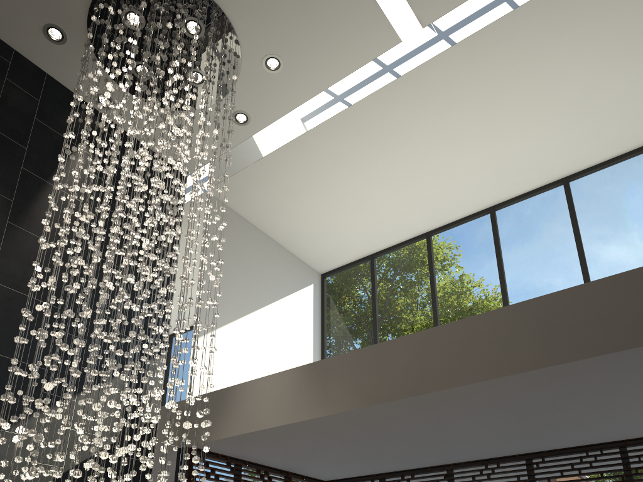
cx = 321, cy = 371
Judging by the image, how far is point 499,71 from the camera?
4989 millimetres

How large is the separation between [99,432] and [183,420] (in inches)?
83.2

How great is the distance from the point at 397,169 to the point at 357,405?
3.28 m

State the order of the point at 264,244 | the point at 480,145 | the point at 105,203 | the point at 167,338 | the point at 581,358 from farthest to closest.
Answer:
the point at 264,244
the point at 480,145
the point at 167,338
the point at 105,203
the point at 581,358

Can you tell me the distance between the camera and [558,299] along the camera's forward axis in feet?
11.4

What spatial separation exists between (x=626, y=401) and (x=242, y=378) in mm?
3877

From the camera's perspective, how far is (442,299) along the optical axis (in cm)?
679

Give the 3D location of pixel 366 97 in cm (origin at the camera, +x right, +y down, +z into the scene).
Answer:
(44, -265, 525)

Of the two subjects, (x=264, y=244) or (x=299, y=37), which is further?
(x=264, y=244)

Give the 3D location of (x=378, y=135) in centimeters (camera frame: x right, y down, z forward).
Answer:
(60, -247, 569)

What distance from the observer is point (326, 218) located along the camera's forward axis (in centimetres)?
695

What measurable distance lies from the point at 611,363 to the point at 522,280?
121 inches

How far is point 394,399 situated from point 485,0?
10.9 feet

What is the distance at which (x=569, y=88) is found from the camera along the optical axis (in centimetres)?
516

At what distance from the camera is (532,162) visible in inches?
238

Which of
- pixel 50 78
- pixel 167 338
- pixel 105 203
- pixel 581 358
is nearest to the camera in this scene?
pixel 581 358

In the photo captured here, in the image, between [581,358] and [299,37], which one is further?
[299,37]

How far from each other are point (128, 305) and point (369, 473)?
13.1 ft

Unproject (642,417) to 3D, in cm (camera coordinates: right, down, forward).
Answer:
(259, 37, 437)

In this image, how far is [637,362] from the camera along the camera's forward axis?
10.9 ft

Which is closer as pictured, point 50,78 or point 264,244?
point 50,78

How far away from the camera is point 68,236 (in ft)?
15.8

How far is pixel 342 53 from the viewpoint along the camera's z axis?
15.8 feet
